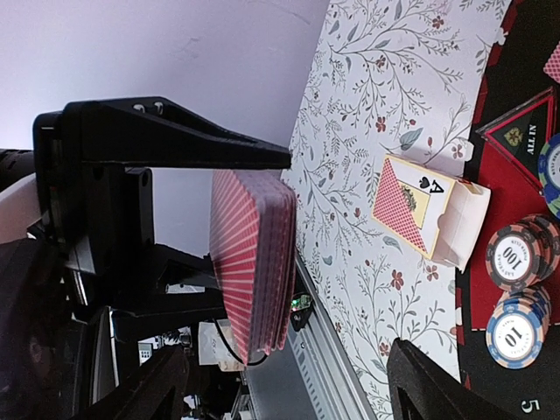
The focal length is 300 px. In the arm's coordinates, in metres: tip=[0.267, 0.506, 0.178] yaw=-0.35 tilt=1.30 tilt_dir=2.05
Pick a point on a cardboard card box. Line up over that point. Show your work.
Cardboard card box: pixel (434, 209)
Where the gripper would land: (494, 312)
Offset right in the picture ~ -0.046 m
Offset up in the picture ~ 0.076 m
Picture right, in the arm's axes = (cos(yaw), sin(yaw)) = (cos(-0.35), sin(-0.35)) = (0.939, -0.343)
Picture up, in the arm's axes = (-sin(yaw), cos(yaw)) = (0.343, 0.939)
Move = offset right * picture right + offset up * picture up = -0.046 * (0.939, -0.343) + 0.076 * (0.343, 0.939) = (-0.017, 0.087) m
Goal = tip + move = (0.267, 0.506) + (-0.017, 0.087) = (0.250, 0.593) m
Length of the move = sqrt((-0.017)**2 + 0.087**2) = 0.089 m
Lined up to begin with (within 0.02 m)? 0.089 >= 0.02, so no
